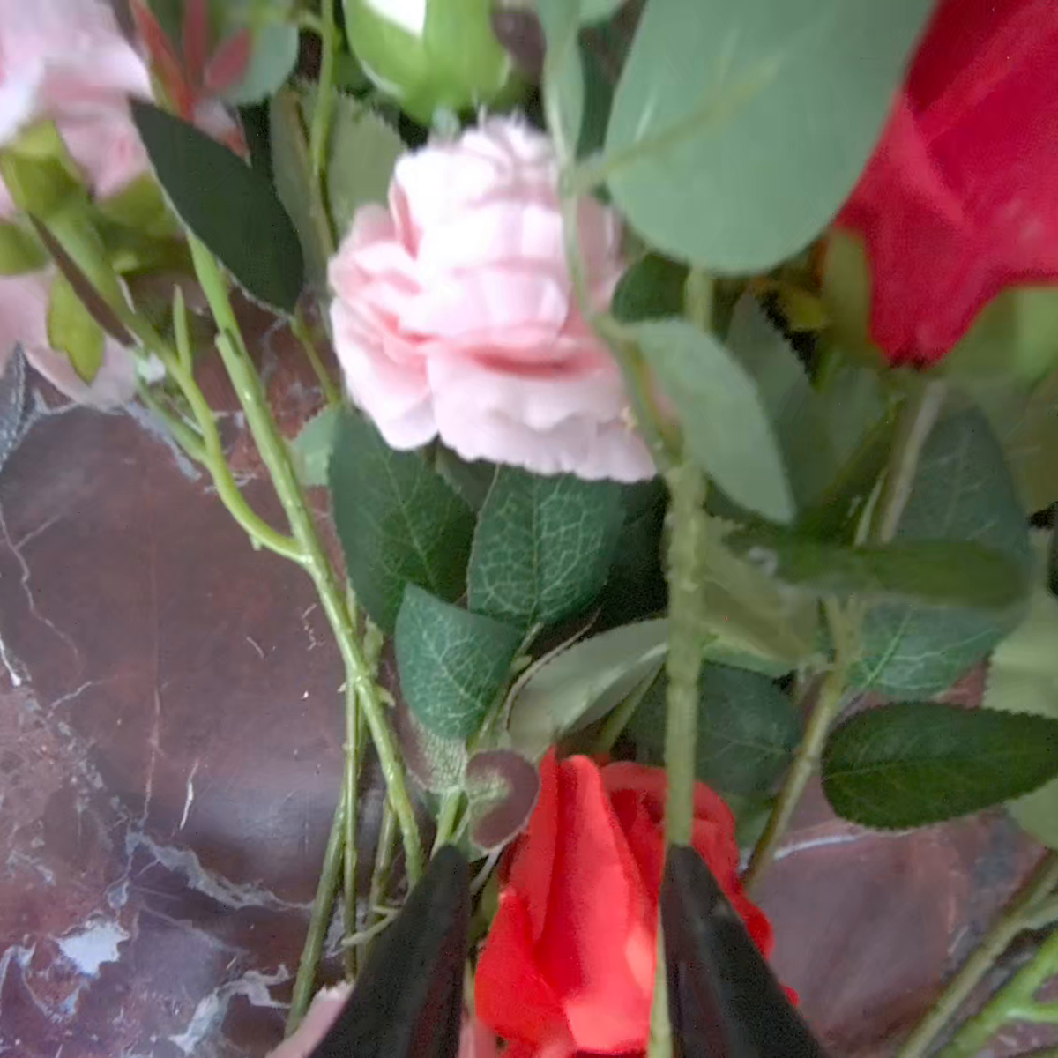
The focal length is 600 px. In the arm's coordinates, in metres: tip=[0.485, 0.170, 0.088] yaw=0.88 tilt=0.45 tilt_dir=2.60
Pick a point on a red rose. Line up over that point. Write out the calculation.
Red rose: at (565, 979)
Where the gripper would land: (562, 785)
Gap right in the picture ≈ 0.002 m
Gap up in the picture ≈ -0.027 m
Picture right, in the arm's axes = (cos(yaw), sin(yaw)) = (cos(0.88), sin(0.88)) = (0.637, 0.771)
Picture up, in the arm's axes = (-sin(yaw), cos(yaw)) = (-0.771, 0.637)
Move = gap right × picture right + gap up × picture up = 0.002 × (0.637, 0.771) + (-0.027) × (-0.771, 0.637) = (0.022, -0.016) m
Target = tip + move = (0.485, 0.170) + (0.022, -0.016) = (0.507, 0.154) m
Distance to move = √(0.022² + (-0.016)²) = 0.027 m
Lined up to begin with (within 0.02 m)? 0.027 ≥ 0.02, so no
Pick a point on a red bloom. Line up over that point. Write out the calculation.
Red bloom: at (1053, 93)
Where the gripper would land: (562, 785)
Gap right in the picture ≈ 0.060 m
Gap up in the picture ≈ 0.099 m
Picture right, in the arm's axes = (cos(yaw), sin(yaw)) = (cos(0.88), sin(0.88)) = (0.637, 0.771)
Picture up, in the arm's axes = (-sin(yaw), cos(yaw)) = (-0.771, 0.637)
Move = gap right × picture right + gap up × picture up = 0.060 × (0.637, 0.771) + 0.099 × (-0.771, 0.637) = (-0.038, 0.109) m
Target = tip + move = (0.485, 0.170) + (-0.038, 0.109) = (0.447, 0.279) m
Distance to move = √((-0.038)² + 0.109²) = 0.115 m
Lined up to begin with (within 0.02 m)? 0.115 ≥ 0.02, so no
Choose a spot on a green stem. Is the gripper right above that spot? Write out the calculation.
Green stem: at (1053, 868)
Where the gripper would land: (562, 785)
Gap right in the picture ≈ 0.120 m
Gap up in the picture ≈ -0.029 m
Picture right, in the arm's axes = (cos(yaw), sin(yaw)) = (cos(0.88), sin(0.88)) = (0.637, 0.771)
Picture up, in the arm's axes = (-sin(yaw), cos(yaw)) = (-0.771, 0.637)
Move = gap right × picture right + gap up × picture up = 0.120 × (0.637, 0.771) + (-0.029) × (-0.771, 0.637) = (0.099, 0.074) m
Target = tip + move = (0.485, 0.170) + (0.099, 0.074) = (0.584, 0.244) m
Distance to move = √(0.099² + 0.074²) = 0.124 m
Lined up (within 0.02 m)? 0.124 ≥ 0.02, so no
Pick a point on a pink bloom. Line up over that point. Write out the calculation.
Pink bloom: at (477, 361)
Where the gripper would land: (562, 785)
Gap right in the picture ≈ -0.012 m
Gap up in the picture ≈ 0.076 m
Picture right, in the arm's axes = (cos(yaw), sin(yaw)) = (cos(0.88), sin(0.88)) = (0.637, 0.771)
Picture up, in the arm's axes = (-sin(yaw), cos(yaw)) = (-0.771, 0.637)
Move = gap right × picture right + gap up × picture up = -0.012 × (0.637, 0.771) + 0.076 × (-0.771, 0.637) = (-0.066, 0.039) m
Target = tip + move = (0.485, 0.170) + (-0.066, 0.039) = (0.419, 0.209) m
Distance to move = √((-0.066)² + 0.039²) = 0.077 m
Lined up to begin with (within 0.02 m)? 0.077 ≥ 0.02, so no
